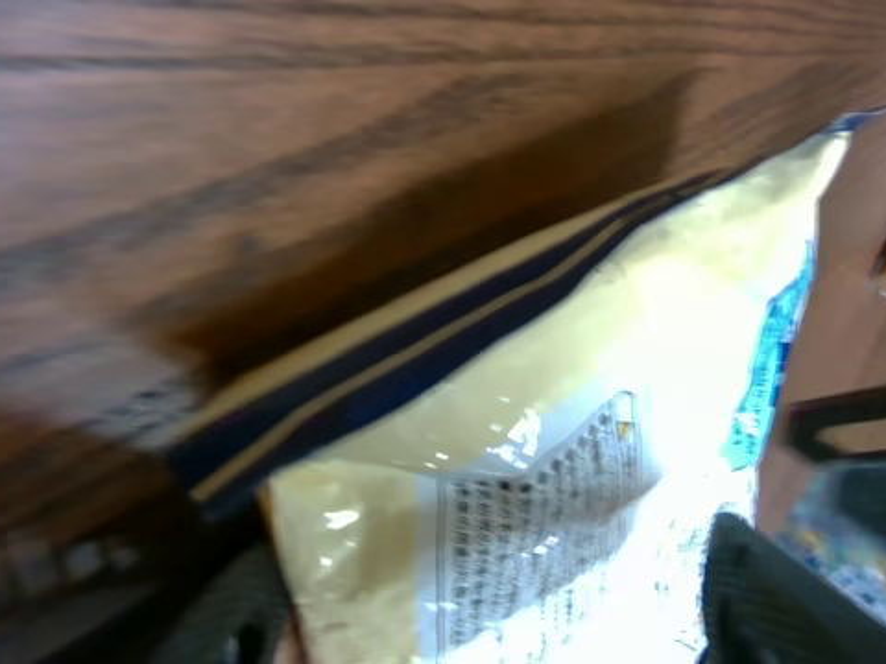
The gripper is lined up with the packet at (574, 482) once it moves 0.7 inches right and 0.2 inches up.
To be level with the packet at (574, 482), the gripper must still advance 0.3 inches.
